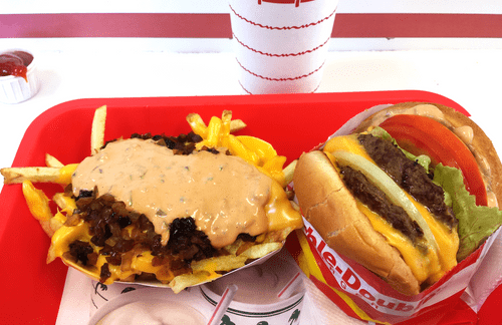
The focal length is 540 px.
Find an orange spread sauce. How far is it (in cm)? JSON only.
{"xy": [180, 189], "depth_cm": 34.9}
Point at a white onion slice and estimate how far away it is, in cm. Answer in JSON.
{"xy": [387, 189], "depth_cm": 30.7}
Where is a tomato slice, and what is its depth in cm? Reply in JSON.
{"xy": [438, 147], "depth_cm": 33.4}
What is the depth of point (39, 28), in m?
0.518
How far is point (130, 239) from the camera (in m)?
0.340
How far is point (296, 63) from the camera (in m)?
0.410
